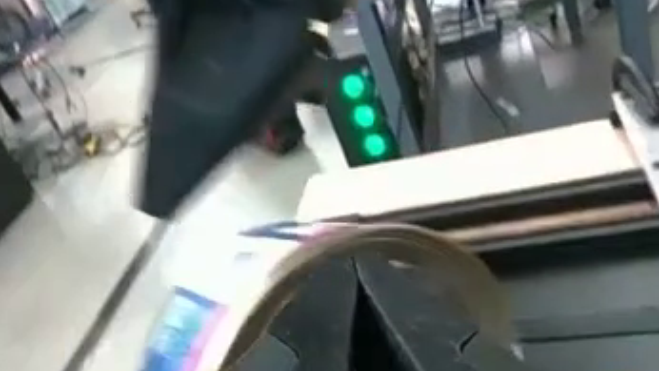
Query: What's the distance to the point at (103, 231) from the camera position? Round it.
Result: 270 centimeters from the camera.
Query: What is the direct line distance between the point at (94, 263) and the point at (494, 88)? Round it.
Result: I'd say 170 centimeters.
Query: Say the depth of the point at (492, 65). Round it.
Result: Somewhere near 235 centimeters.
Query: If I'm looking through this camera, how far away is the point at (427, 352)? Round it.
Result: Depth: 7 centimeters.
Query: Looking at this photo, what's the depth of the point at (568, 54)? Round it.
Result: Maybe 224 centimeters.
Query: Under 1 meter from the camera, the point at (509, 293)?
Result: yes
